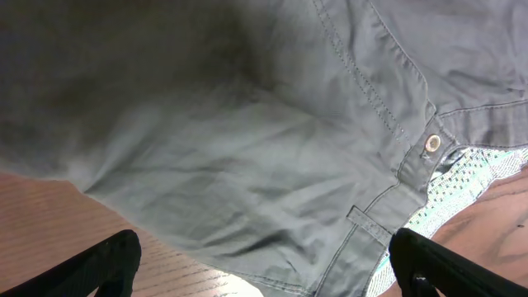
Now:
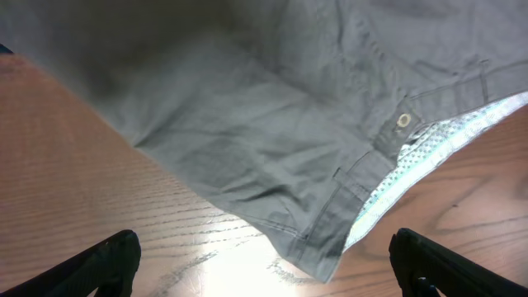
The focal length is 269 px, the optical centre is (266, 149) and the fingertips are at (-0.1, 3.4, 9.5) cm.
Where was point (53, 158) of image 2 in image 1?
[19, 232]
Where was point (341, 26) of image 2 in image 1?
[352, 28]
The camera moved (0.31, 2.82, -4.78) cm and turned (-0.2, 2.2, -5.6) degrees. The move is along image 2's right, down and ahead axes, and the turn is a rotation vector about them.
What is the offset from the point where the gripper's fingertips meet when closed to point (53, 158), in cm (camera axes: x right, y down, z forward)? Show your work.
Same point in image 1: (19, 232)
Lens distortion: small
Corrected for the turn = (19, 232) rotated by (0.2, -2.2, 5.6) degrees = (-8, 208)
Parallax in x = -8 - 53 = -61 px
Pixels from centre = -8 - 266 = -274 px
Depth = (focal length * move right - pixels from centre * move ahead) / parallax = (269 * 0.31 - (-274) * (-4.78)) / (-61) = (83.39 - 1309.72) / (-61) = -1226.33 / (-61) = 20.1 cm
Right of the camera ≈ -16.2 cm
Down from the camera ≈ 0.7 cm
From the fingertips = (right, down, depth) - fingertips = (-16.2, 0.7, 20.1) - (-0.1, 3.4, 9.5) = (-16.1, -2.7, 10.6) cm
Between the fingers? no
